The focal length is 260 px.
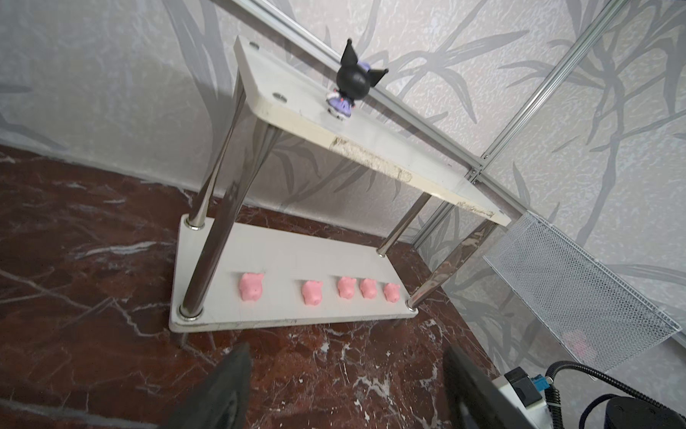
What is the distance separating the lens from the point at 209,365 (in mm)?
367

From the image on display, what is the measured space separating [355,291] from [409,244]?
0.550m

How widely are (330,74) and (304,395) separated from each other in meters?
0.596

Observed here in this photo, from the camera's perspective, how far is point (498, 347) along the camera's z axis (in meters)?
0.786

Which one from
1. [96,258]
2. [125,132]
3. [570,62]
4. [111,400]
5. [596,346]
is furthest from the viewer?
[570,62]

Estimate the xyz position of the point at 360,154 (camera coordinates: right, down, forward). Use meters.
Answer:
(0.019, -0.057, 0.258)

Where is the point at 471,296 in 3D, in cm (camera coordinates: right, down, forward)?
(45.1, 26.9, 88.7)

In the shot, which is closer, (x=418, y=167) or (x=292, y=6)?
(x=418, y=167)

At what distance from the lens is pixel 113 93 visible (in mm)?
484

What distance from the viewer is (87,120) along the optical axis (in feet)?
1.622

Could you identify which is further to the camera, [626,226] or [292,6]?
[626,226]

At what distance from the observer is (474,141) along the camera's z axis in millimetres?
866

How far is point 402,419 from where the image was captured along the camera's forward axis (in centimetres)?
46.0

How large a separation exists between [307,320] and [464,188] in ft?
1.114

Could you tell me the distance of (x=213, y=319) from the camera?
1.144 feet

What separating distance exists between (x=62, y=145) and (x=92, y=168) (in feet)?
0.227

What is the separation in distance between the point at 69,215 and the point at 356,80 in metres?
0.490

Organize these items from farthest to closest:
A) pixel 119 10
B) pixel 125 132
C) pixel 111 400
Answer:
pixel 125 132 → pixel 119 10 → pixel 111 400

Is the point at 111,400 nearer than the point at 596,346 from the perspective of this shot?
Yes

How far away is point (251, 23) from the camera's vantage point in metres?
0.489

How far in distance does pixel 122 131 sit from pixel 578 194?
1.121 meters

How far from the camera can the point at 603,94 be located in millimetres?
698

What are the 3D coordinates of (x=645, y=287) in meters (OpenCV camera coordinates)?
(0.699, 0.158, 0.572)
